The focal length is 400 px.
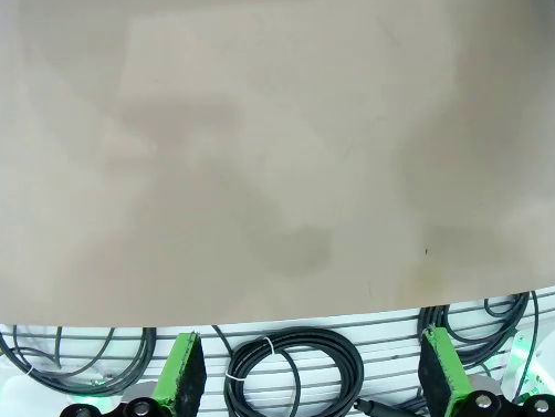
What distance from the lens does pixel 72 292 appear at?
0.944 feet

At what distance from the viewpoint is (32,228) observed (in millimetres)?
273

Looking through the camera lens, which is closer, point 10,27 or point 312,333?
point 10,27

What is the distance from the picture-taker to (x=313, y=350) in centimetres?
48.1

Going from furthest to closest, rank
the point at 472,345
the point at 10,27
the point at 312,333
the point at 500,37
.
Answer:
the point at 472,345 > the point at 312,333 > the point at 500,37 > the point at 10,27

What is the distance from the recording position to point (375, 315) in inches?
19.03

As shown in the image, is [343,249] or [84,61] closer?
[84,61]

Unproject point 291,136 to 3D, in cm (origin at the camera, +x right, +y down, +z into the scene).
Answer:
(1.0, -5.1, 28.1)

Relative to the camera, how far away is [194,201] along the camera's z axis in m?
0.283

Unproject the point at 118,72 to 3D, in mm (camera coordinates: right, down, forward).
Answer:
(-113, -97, 258)

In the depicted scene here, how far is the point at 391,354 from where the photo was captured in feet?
1.636

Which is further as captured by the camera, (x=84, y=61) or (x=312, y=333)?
(x=312, y=333)

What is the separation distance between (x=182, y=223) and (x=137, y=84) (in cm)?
10.6

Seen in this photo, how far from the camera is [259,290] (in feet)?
0.994

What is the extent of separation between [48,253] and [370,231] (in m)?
0.256

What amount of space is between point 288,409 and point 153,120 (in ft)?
1.366

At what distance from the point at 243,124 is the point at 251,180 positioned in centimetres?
4.0

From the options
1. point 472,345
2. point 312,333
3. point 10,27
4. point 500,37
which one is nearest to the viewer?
point 10,27

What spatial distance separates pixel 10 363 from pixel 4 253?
274 mm

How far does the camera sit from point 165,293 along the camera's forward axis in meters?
0.296

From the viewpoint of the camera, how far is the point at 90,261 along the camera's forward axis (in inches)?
11.19

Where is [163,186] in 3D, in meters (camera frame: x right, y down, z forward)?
(-0.082, -0.016, 0.279)

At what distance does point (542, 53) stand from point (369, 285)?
0.262 metres
